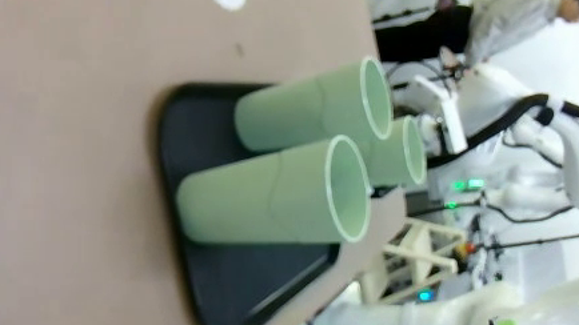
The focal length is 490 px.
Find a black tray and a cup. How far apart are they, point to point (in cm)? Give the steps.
Black tray: at (240, 283), depth ≈ 50.4 cm
Cup: at (299, 195), depth ≈ 36.5 cm
Difference in the image plane ≈ 12.4 cm
Depth difference = 50.4 - 36.5 = 13.9 cm
Straight-line distance = sqrt(difference in the image plane^2 + depth difference^2) = sqrt(12.4^2 + 13.9^2) = 18.6 cm
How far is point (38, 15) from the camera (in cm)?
31.5
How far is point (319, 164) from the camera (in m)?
0.36
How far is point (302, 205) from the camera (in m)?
0.36
